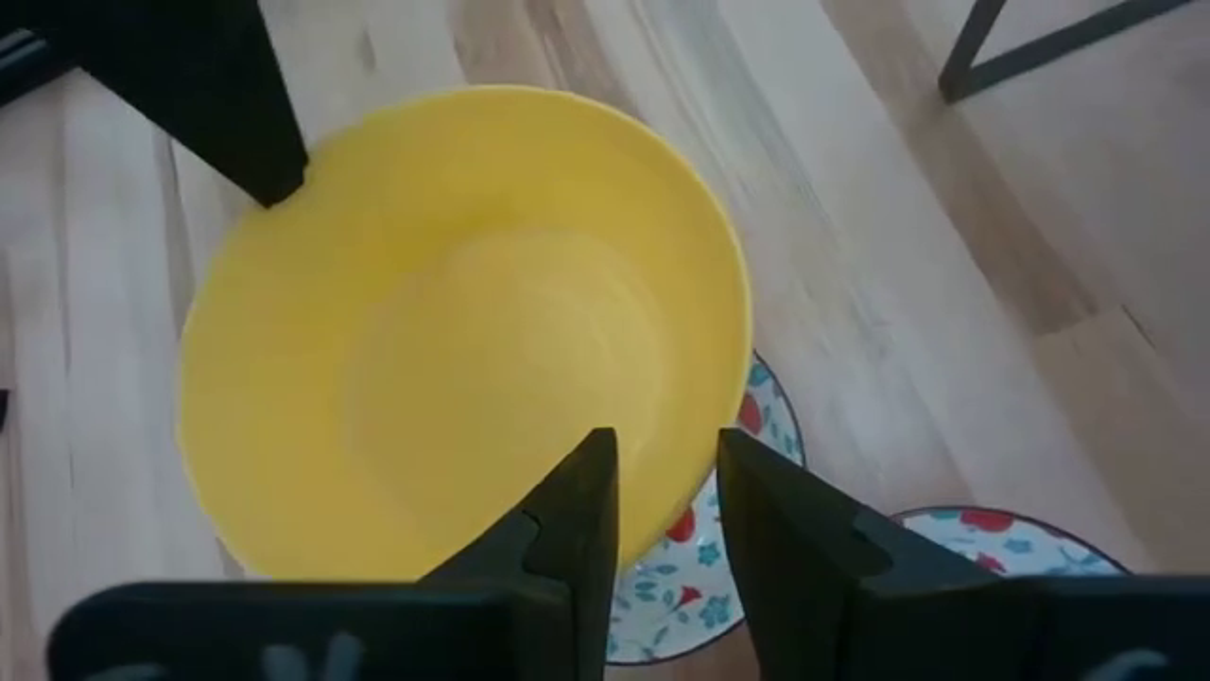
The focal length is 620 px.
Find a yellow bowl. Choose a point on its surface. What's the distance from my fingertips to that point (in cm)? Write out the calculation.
Where the fingertips would meet: at (669, 451), depth ≈ 10.9 cm
Yellow bowl: at (477, 303), depth ≈ 15.9 cm
Ahead = object depth - fingertip depth = 15.9 - 10.9 = 5.0 cm
Right of the fingertips ≈ -4.5 cm
Down from the fingertips ≈ -3.0 cm
Total distance = √(ahead² + right² + down²) = √(5.0² + (-4.5)² + (-3.0)²) = 7.4 cm
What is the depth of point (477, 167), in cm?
15.1
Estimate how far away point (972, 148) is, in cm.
25.9
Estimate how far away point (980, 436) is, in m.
0.234
